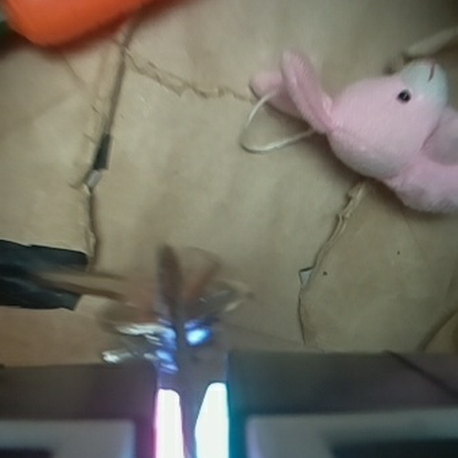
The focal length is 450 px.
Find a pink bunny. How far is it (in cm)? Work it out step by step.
Location: (392, 128)
Opposite edges: (363, 174), (444, 72)
Size in pixels = sqrt((444 - 363)**2 + (174 - 72)**2) = 130 px
Actual size ~ 4.1 cm
Depth = focal length * actual size / size in pixels = 450 * 4.1 / 130 = 14.2 cm
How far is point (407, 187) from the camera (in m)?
0.149
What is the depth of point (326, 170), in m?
0.180
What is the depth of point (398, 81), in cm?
14.1
